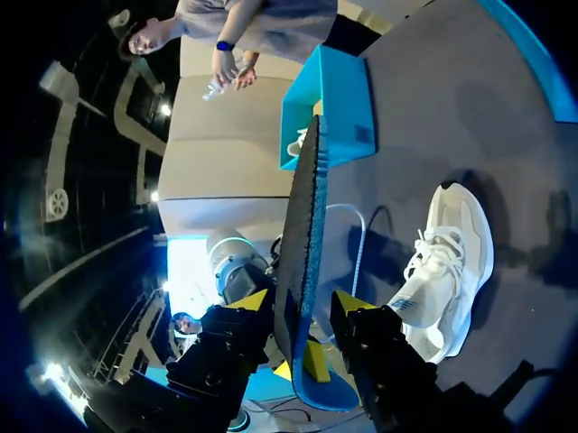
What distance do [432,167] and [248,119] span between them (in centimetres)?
200.6

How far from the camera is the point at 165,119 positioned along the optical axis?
3782 millimetres

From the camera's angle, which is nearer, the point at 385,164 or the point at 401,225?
the point at 401,225

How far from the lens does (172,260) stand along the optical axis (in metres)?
1.575

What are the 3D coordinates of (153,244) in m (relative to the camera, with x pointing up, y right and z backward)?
(-0.671, -4.347, -4.287)

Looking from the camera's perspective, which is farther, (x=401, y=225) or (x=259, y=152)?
(x=259, y=152)

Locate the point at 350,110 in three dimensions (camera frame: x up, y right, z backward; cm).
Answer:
(25.2, 11.1, -36.6)

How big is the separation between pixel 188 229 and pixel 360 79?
1.987m

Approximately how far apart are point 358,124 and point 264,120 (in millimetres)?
1803

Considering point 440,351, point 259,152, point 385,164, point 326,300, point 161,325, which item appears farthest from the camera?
point 161,325

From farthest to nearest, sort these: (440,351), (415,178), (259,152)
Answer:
1. (259,152)
2. (415,178)
3. (440,351)

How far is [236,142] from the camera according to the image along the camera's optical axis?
179.2 centimetres

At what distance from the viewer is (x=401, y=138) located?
322 mm

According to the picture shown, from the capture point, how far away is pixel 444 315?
0.147 m

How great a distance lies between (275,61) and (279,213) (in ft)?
5.752

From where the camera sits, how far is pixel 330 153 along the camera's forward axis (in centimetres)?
43.9

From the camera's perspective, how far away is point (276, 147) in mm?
1917

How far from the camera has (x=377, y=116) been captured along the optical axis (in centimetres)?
37.9

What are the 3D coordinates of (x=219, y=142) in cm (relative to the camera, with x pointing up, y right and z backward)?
(84.1, -86.8, -173.7)

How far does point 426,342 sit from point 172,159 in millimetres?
2211

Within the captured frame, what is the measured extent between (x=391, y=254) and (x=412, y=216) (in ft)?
0.325

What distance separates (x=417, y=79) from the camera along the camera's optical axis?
242 mm
